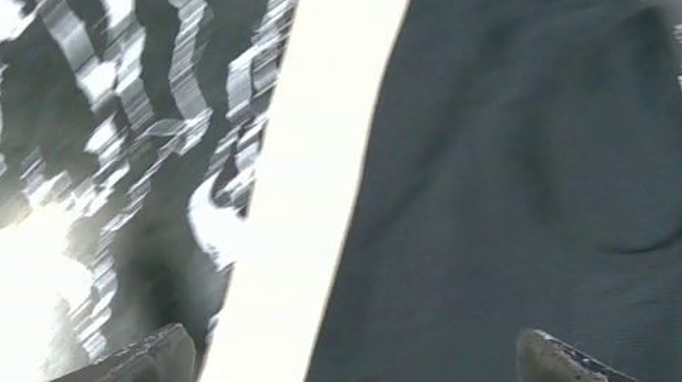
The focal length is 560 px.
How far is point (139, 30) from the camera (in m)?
0.195
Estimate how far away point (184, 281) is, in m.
0.208
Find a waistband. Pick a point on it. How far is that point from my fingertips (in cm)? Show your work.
Where the fingertips would meet: pixel (357, 341), depth ≈ 14.9 cm
Waistband: pixel (293, 280), depth ≈ 22.1 cm
Ahead = object depth − fingertip depth = 22.1 − 14.9 = 7.2 cm
Right of the fingertips ≈ -2.6 cm
Down from the fingertips ≈ -1.5 cm
Total distance = √(ahead² + right² + down²) = √(7.2² + (-2.6)² + (-1.5)²) = 7.8 cm
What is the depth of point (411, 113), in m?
0.231
